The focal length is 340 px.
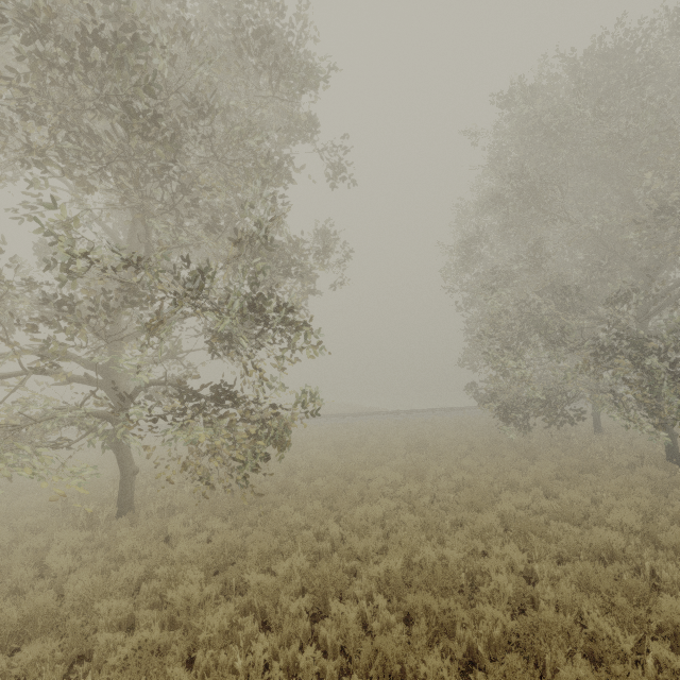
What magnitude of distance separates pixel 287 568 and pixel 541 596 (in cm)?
427

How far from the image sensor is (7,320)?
10.2 metres

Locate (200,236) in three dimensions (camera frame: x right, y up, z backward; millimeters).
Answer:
(-3281, 2433, -7984)

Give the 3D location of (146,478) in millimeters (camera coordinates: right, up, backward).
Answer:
(-7049, -5040, -12359)

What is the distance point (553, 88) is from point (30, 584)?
67.8 ft

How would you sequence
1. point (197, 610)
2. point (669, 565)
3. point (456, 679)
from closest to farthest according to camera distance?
point (456, 679) → point (197, 610) → point (669, 565)

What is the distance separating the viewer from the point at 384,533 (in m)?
7.98

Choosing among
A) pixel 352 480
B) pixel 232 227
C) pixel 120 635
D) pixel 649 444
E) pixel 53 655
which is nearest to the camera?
pixel 53 655

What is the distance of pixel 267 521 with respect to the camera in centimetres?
895

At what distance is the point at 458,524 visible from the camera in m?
8.91

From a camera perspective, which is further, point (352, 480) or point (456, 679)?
point (352, 480)

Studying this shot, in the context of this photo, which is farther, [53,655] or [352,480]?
[352,480]

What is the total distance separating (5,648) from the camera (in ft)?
16.3

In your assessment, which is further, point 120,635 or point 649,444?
point 649,444

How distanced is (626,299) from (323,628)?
465 inches

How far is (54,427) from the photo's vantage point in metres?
8.70

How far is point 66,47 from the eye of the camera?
4652mm

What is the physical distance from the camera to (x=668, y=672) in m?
4.13

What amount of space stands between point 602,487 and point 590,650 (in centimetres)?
787

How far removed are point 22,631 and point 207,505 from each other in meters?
4.27

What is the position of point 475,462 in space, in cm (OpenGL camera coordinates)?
(534, -484, -1340)

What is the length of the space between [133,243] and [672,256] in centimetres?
1883

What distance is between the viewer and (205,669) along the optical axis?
441 centimetres
